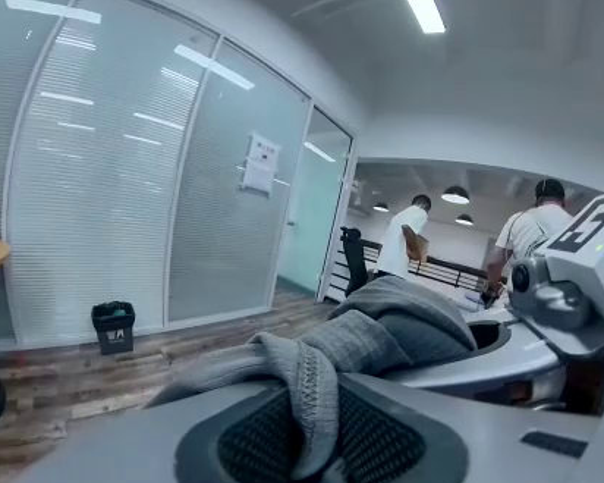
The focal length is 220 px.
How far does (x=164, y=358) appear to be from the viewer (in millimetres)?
1206

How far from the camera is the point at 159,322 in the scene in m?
1.49

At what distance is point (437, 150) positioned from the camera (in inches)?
92.56

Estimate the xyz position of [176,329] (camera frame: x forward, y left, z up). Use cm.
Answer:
(158.5, 103.1, -69.1)

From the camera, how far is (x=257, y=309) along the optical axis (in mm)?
2229

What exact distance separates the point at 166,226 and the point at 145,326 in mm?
769

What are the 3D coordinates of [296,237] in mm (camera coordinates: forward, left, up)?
(2850, 67, 58)

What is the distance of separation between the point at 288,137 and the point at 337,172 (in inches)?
39.71

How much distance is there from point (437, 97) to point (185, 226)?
3.18 m

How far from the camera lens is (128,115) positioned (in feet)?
3.67

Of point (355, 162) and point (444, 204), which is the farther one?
point (444, 204)

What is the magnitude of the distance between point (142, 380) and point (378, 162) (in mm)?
3388

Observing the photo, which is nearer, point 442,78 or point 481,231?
point 442,78

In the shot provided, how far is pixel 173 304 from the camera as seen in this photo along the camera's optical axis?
1.57m

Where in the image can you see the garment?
(310, 401)

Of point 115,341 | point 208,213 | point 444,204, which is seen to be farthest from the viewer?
point 444,204

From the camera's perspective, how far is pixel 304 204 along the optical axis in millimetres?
2704

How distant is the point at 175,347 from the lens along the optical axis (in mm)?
1354
